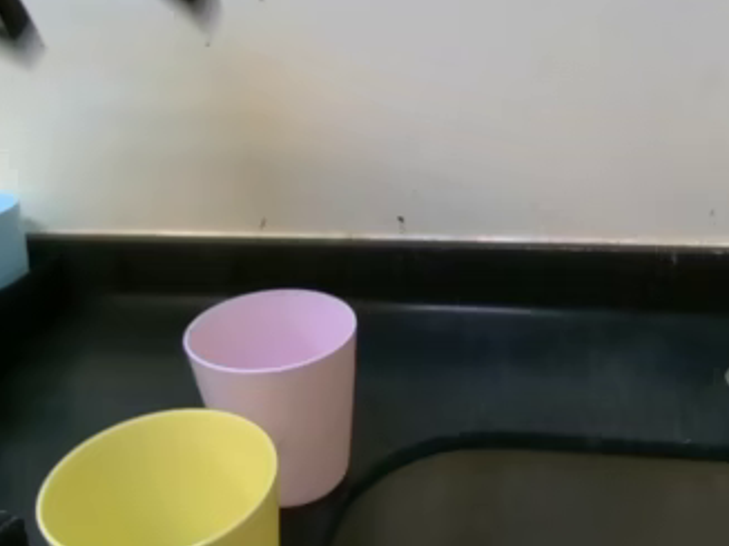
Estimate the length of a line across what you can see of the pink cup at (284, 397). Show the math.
Physical size ≈ 6.6 cm
Edges: (203, 397), (351, 397)
Apparent size = 351 - 203 = 148 px
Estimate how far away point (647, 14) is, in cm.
44.0
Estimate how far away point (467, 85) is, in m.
0.475
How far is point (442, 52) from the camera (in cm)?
46.9
